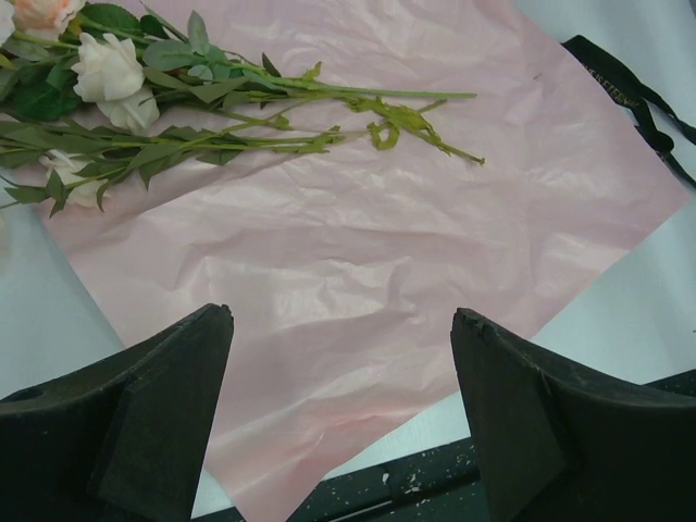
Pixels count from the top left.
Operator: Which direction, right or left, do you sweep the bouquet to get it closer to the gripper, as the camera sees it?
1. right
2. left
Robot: 1
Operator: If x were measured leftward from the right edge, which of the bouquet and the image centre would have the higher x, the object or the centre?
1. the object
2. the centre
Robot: 1
